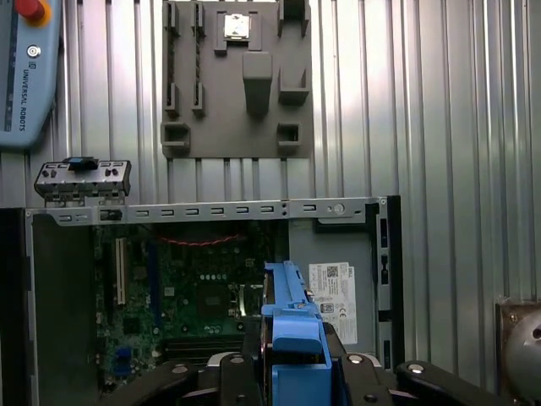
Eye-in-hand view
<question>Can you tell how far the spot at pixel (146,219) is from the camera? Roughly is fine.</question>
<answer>approximately 29 centimetres</answer>
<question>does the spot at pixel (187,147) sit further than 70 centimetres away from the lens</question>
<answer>no</answer>
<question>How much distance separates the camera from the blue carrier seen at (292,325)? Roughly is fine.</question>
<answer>approximately 12 centimetres</answer>
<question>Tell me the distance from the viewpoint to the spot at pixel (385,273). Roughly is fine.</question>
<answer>approximately 30 centimetres</answer>
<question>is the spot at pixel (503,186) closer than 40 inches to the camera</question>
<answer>yes</answer>
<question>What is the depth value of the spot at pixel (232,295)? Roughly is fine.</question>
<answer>approximately 45 centimetres</answer>
